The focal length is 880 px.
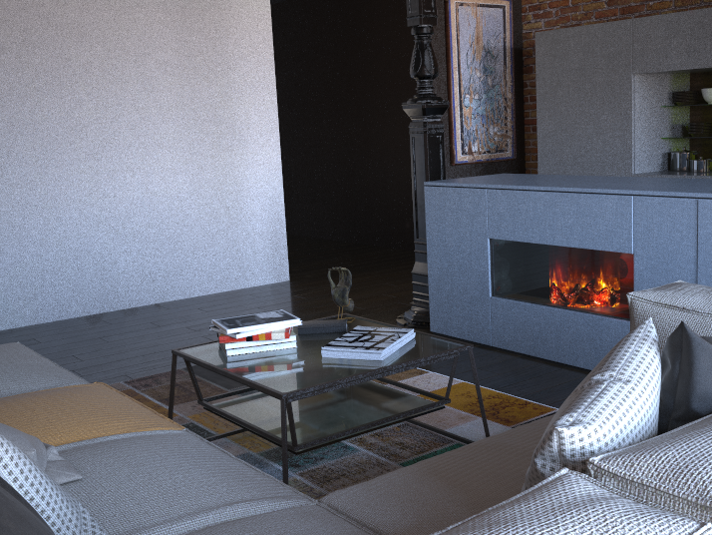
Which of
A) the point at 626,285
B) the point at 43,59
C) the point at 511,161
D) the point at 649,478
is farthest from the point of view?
the point at 511,161

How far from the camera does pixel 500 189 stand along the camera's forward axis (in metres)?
4.29

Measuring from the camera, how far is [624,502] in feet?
3.92

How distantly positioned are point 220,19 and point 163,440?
14.9ft

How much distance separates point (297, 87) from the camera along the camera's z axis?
9.12m

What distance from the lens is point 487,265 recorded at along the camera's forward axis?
14.5 feet

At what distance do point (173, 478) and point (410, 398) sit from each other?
1296mm

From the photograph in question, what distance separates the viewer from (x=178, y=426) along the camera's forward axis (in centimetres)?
252

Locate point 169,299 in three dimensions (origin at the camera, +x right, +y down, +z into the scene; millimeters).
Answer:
(-1302, 226, 6260)

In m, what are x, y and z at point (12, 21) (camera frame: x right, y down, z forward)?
(-2.08, -1.49, 5.49)

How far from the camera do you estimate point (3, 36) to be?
5.47 m

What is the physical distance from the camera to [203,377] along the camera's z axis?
426 cm

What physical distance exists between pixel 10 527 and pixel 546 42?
6.36 metres

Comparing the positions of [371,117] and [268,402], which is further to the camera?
[371,117]

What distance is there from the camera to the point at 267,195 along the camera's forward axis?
663cm

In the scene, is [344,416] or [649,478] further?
[344,416]

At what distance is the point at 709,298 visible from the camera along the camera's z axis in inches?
94.5

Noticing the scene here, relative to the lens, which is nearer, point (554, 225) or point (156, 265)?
point (554, 225)

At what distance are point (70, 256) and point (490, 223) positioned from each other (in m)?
2.91

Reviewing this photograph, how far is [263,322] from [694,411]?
1.76 meters

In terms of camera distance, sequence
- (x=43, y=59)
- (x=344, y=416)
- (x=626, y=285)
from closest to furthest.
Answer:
1. (x=344, y=416)
2. (x=626, y=285)
3. (x=43, y=59)

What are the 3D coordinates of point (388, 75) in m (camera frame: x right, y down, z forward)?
(0.29, -1.71, 7.89)

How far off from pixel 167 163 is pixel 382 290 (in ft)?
5.64
